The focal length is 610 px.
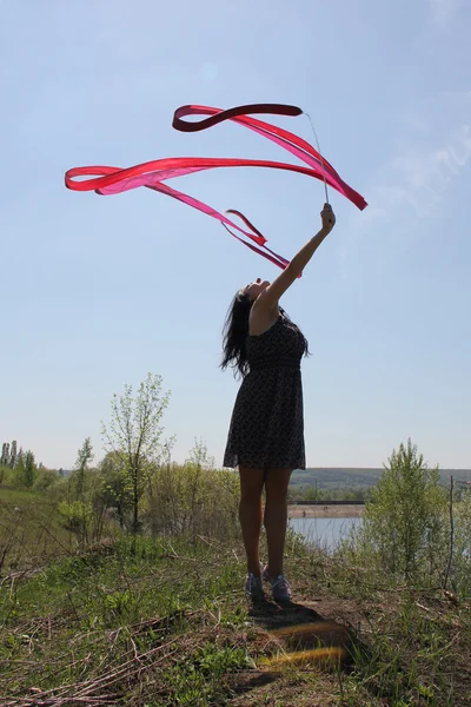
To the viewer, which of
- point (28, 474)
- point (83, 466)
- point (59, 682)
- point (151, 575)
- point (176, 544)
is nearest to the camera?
point (59, 682)

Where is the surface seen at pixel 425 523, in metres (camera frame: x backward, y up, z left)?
(-19.27, -5.39, -6.03)

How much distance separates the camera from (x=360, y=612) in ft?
9.77

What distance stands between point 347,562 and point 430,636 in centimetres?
183

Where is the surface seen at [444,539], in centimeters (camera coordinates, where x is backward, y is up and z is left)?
(-1925, -587, -662)

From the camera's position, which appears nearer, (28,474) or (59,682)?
(59,682)

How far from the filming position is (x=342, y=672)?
7.24 feet

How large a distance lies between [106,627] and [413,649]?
143 centimetres

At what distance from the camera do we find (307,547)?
17.4 ft

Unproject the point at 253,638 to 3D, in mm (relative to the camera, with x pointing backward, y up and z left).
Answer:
(-2586, -1210, -78)

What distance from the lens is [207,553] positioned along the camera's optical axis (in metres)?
4.95

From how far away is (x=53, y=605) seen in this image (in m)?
3.81

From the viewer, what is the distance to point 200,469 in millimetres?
17453

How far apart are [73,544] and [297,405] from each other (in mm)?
5069

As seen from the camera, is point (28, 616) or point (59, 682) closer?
point (59, 682)

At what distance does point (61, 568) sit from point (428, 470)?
16382 millimetres

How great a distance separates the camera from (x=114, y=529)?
26.7 ft

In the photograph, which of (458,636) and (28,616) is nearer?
(458,636)

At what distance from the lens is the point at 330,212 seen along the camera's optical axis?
315 centimetres

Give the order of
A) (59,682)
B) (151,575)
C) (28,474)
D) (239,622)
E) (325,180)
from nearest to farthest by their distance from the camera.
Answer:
(59,682) < (239,622) < (325,180) < (151,575) < (28,474)

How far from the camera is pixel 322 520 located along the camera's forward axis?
7488mm

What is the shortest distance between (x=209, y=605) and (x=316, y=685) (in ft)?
2.99

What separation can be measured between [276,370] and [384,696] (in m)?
1.76
